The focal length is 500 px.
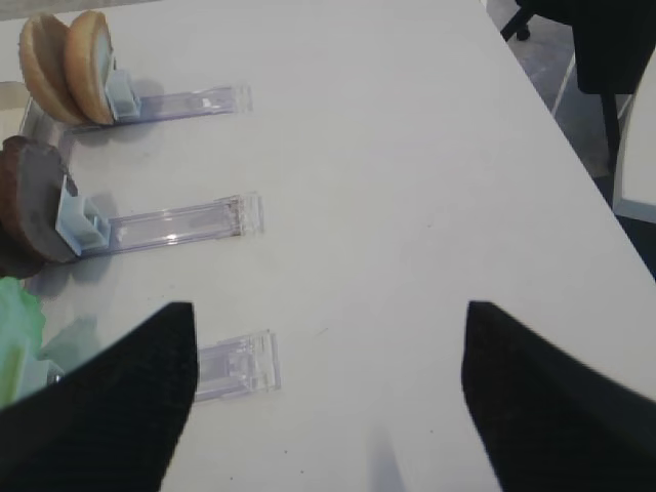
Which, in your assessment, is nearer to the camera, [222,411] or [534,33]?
[222,411]

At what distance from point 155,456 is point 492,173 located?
373 millimetres

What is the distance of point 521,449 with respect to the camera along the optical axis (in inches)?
3.59

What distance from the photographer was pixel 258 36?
55.7cm

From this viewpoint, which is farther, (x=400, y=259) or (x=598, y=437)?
(x=400, y=259)

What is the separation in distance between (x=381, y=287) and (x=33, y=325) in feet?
0.740

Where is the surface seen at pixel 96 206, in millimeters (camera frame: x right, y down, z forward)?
(-193, -20, 415)

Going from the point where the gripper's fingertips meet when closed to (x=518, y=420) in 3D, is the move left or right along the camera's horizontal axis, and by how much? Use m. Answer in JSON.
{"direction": "right", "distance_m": 0.035}

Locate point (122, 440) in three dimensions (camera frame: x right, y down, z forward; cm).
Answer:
(-3.4, 3.4, 8.2)

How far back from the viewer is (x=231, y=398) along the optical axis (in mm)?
316

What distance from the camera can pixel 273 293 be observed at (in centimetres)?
36.0

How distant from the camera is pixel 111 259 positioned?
15.10 inches

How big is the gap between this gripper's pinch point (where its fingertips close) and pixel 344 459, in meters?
0.201

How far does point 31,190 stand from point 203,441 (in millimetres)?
195

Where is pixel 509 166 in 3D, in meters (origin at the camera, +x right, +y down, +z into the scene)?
(0.150, -0.054, 0.421)

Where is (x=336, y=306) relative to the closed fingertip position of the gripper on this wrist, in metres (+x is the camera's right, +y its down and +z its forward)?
(0.005, 0.029, 0.229)

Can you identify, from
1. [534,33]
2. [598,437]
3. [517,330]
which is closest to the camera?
[598,437]

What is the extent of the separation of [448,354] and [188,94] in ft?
1.152

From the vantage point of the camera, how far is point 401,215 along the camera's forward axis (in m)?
0.397

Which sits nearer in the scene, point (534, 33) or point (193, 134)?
point (193, 134)

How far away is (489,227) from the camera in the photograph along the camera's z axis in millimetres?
386

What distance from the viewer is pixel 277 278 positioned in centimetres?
36.8

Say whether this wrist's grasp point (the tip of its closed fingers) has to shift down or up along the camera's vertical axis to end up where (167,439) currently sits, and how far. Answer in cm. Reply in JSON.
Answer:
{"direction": "down", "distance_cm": 1.8}

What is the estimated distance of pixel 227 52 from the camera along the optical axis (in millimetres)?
540

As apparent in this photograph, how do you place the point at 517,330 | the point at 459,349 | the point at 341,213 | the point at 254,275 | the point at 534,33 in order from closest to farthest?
the point at 517,330 < the point at 459,349 < the point at 254,275 < the point at 341,213 < the point at 534,33

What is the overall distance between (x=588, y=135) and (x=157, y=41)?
51.73 inches

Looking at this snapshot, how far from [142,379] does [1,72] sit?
0.570m
